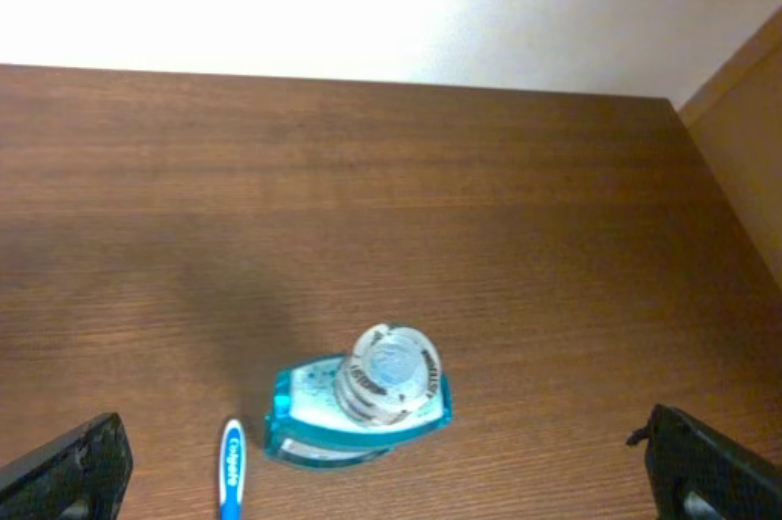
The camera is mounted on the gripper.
Question: For an observer opposite the camera and looking at it, does the toothbrush at pixel [234, 438] appear to the right of the teal mouthwash bottle at pixel [363, 399]?
Answer: yes

Question: If the arm carries something sideways from the toothbrush at pixel [234, 438] to the teal mouthwash bottle at pixel [363, 399], which direction does it move across the picture, left or right?
Answer: right

Question: With only the camera's flash lighting them and equally reflective surfaces, which should I tell someone will look brighter, the teal mouthwash bottle at pixel [363, 399] or the toothbrush at pixel [234, 438]?
Answer: the teal mouthwash bottle

Question: In a nearest-first ordering of the teal mouthwash bottle at pixel [363, 399] and the toothbrush at pixel [234, 438] by distance from the camera, would placing the toothbrush at pixel [234, 438] second be correct or wrong?
Answer: correct

